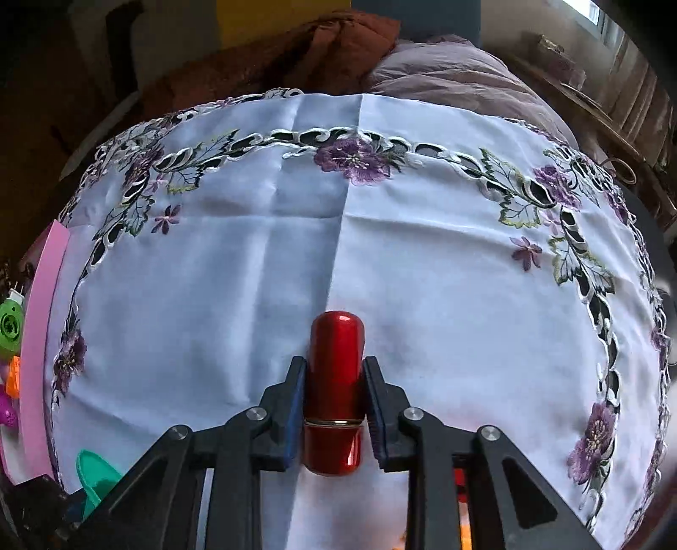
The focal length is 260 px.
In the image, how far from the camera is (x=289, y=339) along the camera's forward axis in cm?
12.5

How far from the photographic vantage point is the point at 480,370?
115 millimetres

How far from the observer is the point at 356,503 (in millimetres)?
92

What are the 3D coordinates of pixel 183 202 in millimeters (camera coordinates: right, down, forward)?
(-113, -71, 165)

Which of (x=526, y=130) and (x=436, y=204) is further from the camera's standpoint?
(x=526, y=130)

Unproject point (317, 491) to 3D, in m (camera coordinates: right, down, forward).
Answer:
(-0.007, 0.090, 0.094)

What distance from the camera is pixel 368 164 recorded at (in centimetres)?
17.2

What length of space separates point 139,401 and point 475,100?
19.34 inches

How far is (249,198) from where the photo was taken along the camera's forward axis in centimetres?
16.3

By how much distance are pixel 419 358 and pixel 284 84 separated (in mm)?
478

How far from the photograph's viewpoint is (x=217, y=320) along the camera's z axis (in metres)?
0.130

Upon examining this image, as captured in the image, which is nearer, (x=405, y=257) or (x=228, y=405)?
(x=228, y=405)

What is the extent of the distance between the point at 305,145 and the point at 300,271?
116 mm

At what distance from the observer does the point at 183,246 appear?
0.491ft

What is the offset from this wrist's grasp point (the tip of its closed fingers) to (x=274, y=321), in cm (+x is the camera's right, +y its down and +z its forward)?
(-3.1, -2.3, 0.0)

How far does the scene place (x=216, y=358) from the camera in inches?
4.78

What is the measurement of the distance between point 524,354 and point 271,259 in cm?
15.6

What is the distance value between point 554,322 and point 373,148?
182 millimetres

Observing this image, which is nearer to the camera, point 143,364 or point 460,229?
point 143,364

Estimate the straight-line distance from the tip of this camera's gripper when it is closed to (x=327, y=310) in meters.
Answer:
0.029

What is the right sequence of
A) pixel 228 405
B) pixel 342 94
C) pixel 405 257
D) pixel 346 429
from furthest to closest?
pixel 342 94 → pixel 405 257 → pixel 228 405 → pixel 346 429

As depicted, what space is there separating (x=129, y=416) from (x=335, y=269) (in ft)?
0.498

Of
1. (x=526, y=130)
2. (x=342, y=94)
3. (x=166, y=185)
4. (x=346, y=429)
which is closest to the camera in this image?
(x=346, y=429)

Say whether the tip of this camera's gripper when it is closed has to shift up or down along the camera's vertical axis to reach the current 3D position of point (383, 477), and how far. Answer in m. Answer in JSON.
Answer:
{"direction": "down", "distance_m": 0.047}

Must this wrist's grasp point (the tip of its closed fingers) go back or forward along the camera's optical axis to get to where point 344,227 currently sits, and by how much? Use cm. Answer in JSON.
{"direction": "forward", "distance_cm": 2.0}

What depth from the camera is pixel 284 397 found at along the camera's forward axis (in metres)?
0.085

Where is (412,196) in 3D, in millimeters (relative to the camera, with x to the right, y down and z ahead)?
(53, -66, 159)
